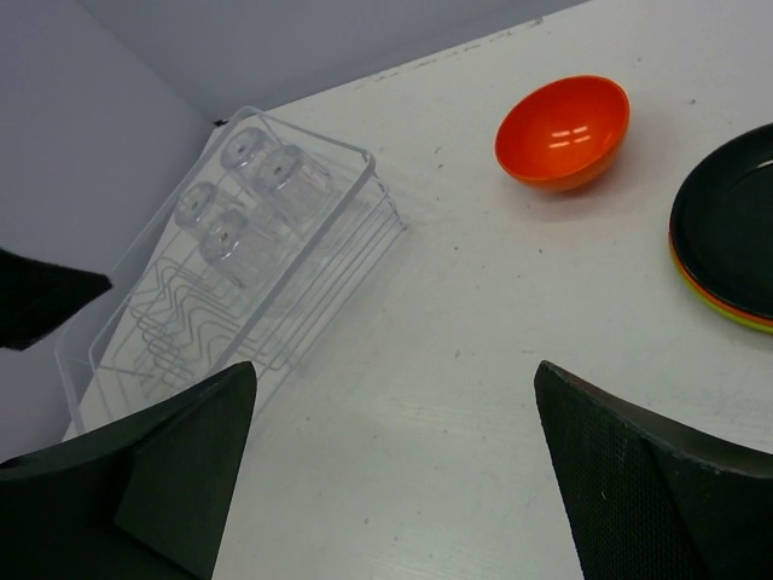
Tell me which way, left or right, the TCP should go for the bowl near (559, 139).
Right

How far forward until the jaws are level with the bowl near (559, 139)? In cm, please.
30.6 centimetres

